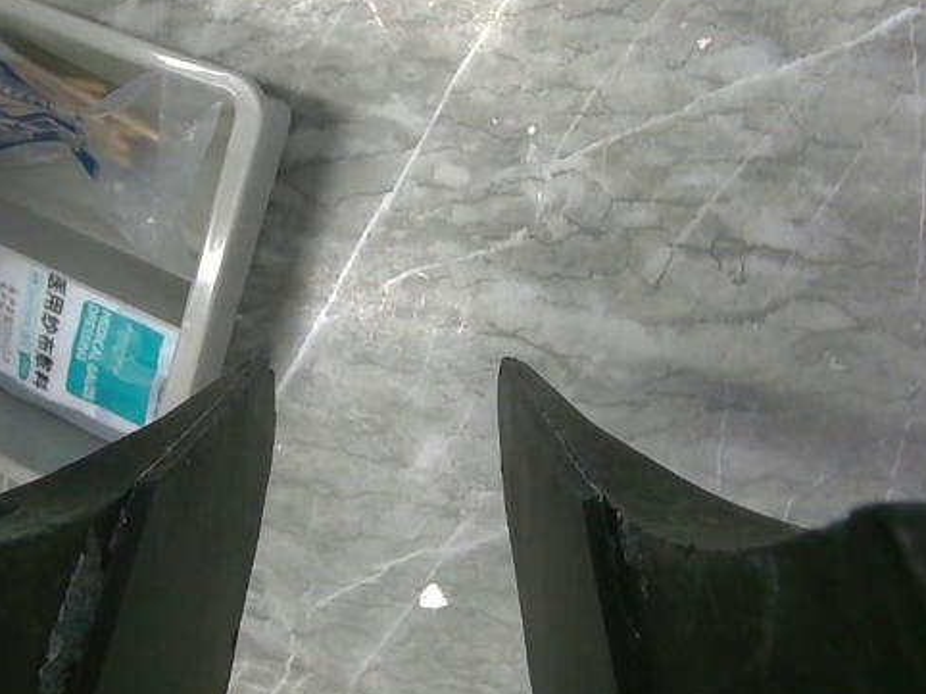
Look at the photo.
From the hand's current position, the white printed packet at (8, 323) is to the left.
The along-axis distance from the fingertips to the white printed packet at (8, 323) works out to 0.07 m.
